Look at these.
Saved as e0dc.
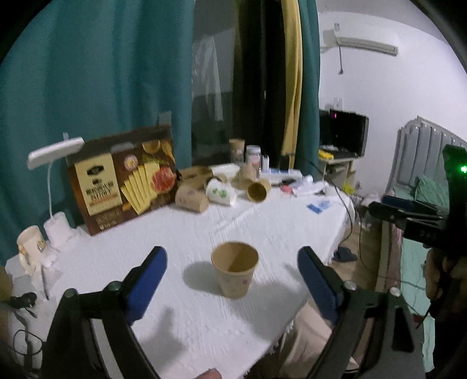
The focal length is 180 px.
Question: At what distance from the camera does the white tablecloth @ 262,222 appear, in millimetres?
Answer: 494 millimeters

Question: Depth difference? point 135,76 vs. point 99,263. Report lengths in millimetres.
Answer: 115 millimeters

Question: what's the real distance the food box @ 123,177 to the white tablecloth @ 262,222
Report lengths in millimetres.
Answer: 416 millimeters

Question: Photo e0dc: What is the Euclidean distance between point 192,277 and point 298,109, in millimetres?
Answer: 1182 millimeters

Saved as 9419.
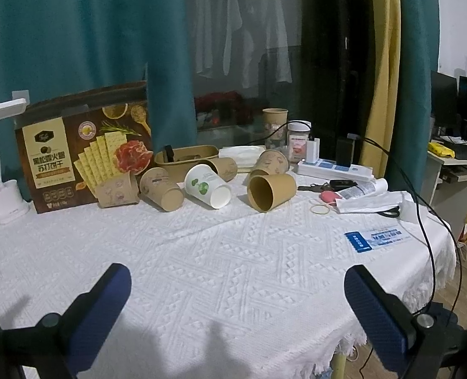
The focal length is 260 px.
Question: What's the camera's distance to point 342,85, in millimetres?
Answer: 1016 millimeters

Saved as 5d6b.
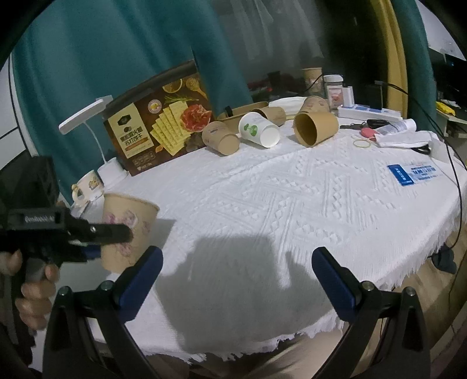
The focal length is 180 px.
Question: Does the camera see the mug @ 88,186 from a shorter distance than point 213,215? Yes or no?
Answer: No

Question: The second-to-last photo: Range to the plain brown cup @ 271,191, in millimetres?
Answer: 502 millimeters

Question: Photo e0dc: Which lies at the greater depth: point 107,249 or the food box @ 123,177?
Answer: The food box @ 123,177

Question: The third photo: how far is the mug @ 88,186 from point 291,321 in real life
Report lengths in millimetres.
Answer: 715 millimeters

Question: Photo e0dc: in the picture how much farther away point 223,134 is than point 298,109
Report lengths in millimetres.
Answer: 419 millimeters

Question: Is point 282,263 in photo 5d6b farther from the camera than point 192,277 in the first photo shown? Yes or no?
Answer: No

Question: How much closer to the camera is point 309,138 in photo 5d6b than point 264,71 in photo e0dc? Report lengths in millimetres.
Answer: 705 millimeters

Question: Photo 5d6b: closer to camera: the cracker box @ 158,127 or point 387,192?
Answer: Point 387,192

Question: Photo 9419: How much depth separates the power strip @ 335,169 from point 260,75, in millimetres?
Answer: 727 millimeters

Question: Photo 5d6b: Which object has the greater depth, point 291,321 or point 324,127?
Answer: Point 324,127

